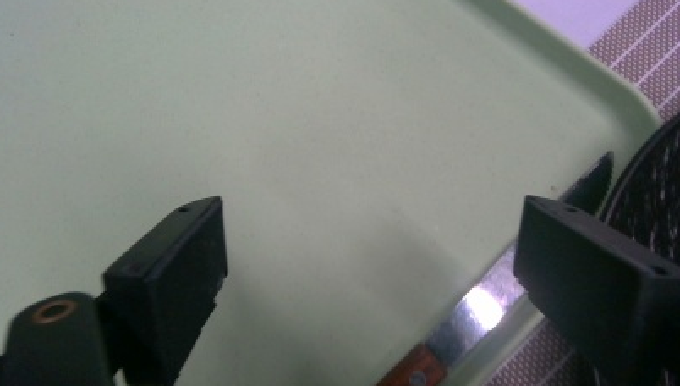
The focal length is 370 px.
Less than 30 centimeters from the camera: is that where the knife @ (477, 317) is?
yes

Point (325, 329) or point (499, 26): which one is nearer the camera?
point (325, 329)

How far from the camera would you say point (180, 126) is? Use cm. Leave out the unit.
16.7

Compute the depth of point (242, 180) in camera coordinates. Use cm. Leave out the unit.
15.8

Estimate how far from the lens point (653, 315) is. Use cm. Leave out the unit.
6.3

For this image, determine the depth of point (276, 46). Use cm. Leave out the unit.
17.4

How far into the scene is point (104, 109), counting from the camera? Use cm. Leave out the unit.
17.2

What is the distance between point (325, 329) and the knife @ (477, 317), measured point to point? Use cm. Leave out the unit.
5.7

